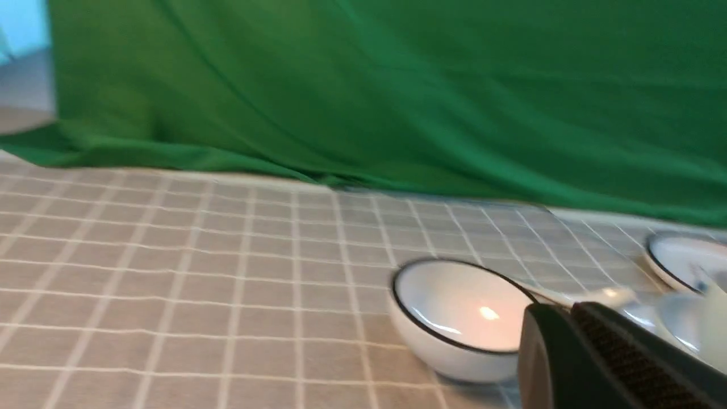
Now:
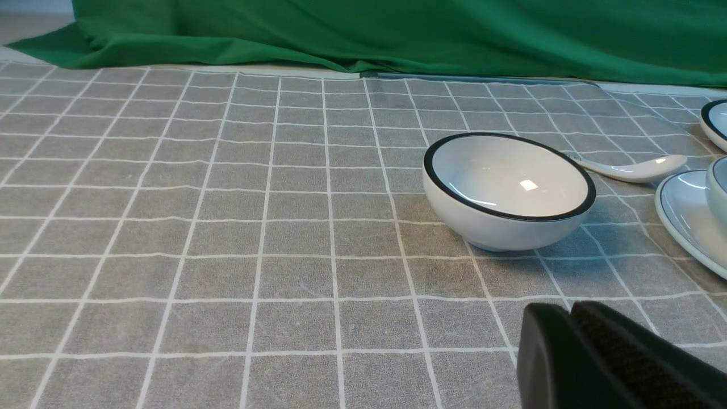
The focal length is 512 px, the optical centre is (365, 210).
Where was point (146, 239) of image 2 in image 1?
[111, 354]
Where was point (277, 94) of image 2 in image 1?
[250, 203]
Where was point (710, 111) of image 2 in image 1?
[652, 244]
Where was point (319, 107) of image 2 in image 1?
[290, 219]
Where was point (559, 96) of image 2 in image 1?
[514, 221]
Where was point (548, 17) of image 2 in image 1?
[504, 150]
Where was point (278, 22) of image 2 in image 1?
[257, 136]
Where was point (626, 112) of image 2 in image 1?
[578, 241]
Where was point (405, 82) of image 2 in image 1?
[373, 199]
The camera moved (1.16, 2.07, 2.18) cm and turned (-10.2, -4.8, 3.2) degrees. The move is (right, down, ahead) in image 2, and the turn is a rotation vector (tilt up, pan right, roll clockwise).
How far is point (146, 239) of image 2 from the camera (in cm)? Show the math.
Same point in image 1: (111, 354)
Lens distortion: small
Corrected for the turn = (111, 354) rotated by (10.2, 4.8, -3.2) degrees = (175, 268)
Disparity in x = 175 - 146 = 29 px
Pixels from centre = 175 - 365 = -190 px
Depth = (focal length * move right - pixels from centre * move ahead) / disparity = (512 * 1.16 - (-190) * 2.18) / 29 = (593.92 - (-414.2)) / 29 = 1008.12 / 29 = 34.8 cm
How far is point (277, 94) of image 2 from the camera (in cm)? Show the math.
Same point in image 1: (250, 203)
Lens distortion: small
Corrected for the turn = (250, 203) rotated by (10.2, 4.8, -3.2) degrees = (290, 117)
Disparity in y = 117 - 94 = 23 px
Pixels from centre = 117 - 210 = -93 px
Depth = (focal length * move down - pixels from centre * move ahead) / disparity = (512 * 2.07 - (-93) * 2.18) / 23 = (1059.84 - (-202.74)) / 23 = 1262.58 / 23 = 54.9 cm
